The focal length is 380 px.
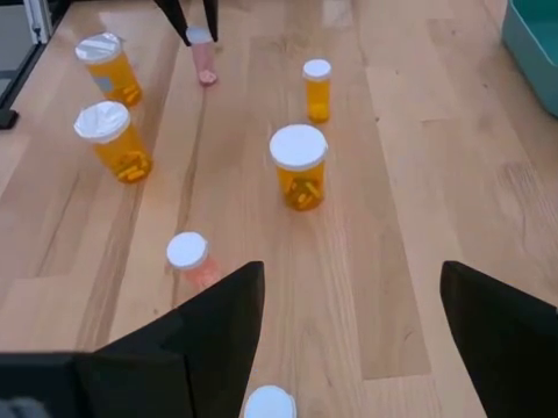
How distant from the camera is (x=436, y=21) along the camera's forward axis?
48.9cm

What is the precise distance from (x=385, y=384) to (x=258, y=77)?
360mm

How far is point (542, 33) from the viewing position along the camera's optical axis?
17.50 inches

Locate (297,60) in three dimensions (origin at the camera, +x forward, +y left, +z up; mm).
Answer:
(467, -23, 184)

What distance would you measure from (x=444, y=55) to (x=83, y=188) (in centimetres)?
43.3

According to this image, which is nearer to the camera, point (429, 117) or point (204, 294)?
point (204, 294)

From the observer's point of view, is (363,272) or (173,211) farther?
(173,211)

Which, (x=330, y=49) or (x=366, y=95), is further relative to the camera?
(x=330, y=49)

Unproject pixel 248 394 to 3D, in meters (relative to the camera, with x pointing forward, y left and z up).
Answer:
(0.260, 0.021, -0.127)

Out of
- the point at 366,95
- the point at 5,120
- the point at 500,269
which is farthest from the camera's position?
the point at 5,120

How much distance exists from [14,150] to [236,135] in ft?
0.779

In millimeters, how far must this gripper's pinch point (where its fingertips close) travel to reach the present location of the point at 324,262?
203

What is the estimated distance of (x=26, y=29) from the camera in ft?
1.876

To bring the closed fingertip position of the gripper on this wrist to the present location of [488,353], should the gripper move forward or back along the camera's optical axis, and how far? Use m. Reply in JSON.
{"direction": "back", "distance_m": 0.030}

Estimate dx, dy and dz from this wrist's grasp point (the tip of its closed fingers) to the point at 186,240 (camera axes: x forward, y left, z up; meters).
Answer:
(0.157, 0.084, -0.003)

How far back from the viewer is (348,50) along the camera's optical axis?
1.540ft

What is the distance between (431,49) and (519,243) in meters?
0.279

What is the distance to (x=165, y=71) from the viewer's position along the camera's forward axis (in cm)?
48.2

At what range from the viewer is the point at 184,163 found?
1.279 feet

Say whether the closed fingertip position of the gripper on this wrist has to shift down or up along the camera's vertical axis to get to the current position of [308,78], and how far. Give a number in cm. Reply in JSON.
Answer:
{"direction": "up", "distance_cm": 14.4}

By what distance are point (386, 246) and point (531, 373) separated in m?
0.250

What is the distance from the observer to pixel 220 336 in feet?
0.236

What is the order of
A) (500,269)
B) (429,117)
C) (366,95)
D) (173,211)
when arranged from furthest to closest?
1. (366,95)
2. (429,117)
3. (173,211)
4. (500,269)

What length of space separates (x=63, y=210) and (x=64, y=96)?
17.6 cm

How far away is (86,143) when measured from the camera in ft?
1.384

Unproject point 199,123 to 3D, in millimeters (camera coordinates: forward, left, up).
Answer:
(420, 85, 93)

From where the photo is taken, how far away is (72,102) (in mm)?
465
